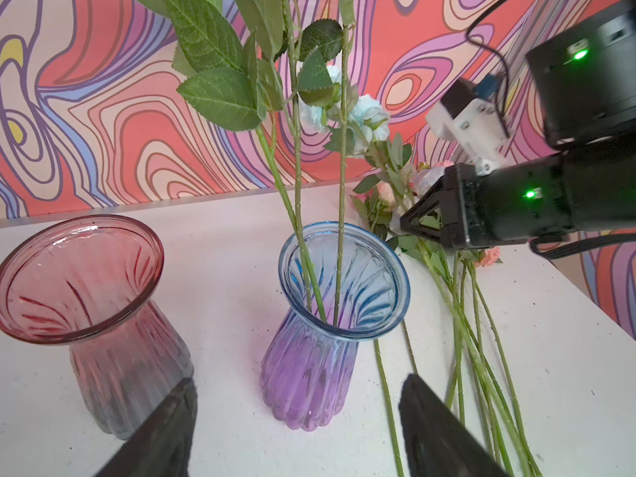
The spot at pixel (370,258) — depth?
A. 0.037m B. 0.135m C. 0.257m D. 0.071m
C
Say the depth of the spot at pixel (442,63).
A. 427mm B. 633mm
B
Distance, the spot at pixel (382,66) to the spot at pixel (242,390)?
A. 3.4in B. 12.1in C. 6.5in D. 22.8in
D
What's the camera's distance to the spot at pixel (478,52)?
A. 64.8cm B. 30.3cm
A
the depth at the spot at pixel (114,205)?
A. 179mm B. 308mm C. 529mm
C
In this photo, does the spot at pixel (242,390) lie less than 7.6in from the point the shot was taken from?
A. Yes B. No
B
